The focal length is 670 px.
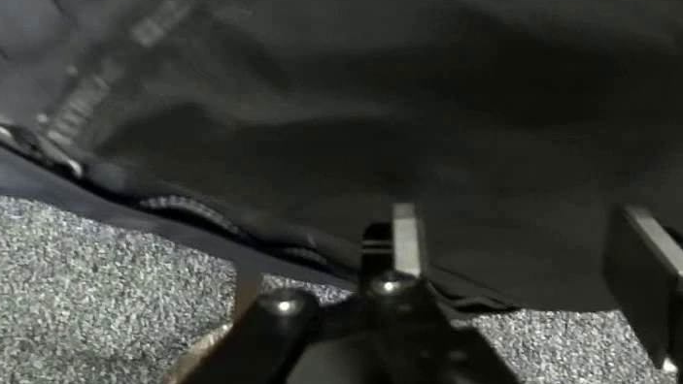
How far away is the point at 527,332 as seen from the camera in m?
0.846

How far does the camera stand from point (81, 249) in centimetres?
91.1

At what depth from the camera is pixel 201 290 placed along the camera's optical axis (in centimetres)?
89.1

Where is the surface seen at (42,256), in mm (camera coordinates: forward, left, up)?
(915, 394, -84)

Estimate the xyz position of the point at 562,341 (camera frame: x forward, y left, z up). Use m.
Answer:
(0.841, -0.282, -0.192)

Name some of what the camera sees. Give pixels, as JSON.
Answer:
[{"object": "black jacket", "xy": [455, 67]}]

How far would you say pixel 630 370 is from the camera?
830mm

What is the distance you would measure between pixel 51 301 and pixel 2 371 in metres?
0.108

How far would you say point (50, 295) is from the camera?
910 mm

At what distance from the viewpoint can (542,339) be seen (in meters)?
0.844

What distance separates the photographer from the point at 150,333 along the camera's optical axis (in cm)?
89.3

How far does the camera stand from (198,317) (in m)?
0.889
